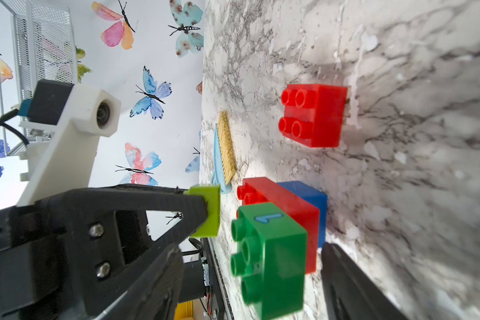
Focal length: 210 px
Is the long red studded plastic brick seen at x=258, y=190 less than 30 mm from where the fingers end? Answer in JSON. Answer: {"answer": false}
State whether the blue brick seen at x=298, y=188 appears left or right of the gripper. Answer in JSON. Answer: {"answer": "right"}
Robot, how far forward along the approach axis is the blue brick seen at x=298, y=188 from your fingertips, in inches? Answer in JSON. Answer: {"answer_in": 1.9}
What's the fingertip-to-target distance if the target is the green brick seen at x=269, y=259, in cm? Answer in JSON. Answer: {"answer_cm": 1.7}
